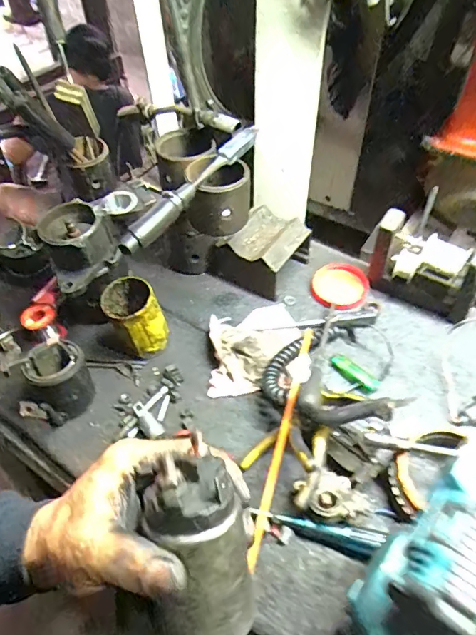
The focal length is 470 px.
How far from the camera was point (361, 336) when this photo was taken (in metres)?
0.71

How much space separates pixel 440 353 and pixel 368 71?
63.0 cm

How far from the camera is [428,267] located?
0.68m

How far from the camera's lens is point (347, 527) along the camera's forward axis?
524 millimetres

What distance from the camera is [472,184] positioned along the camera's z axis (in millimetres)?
1986

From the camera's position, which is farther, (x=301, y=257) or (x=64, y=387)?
(x=301, y=257)

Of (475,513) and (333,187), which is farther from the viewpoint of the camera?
(333,187)

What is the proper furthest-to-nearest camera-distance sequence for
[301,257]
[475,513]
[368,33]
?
[368,33], [301,257], [475,513]

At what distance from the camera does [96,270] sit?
2.132 ft

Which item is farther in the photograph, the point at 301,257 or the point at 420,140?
the point at 420,140

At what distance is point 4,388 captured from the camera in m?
0.67

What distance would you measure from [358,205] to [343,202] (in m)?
0.06

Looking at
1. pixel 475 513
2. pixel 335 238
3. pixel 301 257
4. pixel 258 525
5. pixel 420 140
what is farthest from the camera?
pixel 335 238

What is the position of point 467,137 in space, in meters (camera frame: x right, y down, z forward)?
(0.401, -0.314, 0.816)

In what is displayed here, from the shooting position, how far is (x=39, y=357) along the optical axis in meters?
0.62

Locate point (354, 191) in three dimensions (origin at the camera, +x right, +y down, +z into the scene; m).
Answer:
(0.308, -0.333, 1.235)

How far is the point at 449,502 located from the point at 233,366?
0.43 m

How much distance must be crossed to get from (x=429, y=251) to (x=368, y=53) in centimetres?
51.4

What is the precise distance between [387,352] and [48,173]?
4.939ft

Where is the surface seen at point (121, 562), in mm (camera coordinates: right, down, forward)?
(-58, 121, 231)

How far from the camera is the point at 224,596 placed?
0.797 ft

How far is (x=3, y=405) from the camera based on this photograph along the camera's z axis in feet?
2.19

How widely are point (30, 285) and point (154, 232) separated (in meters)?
0.31
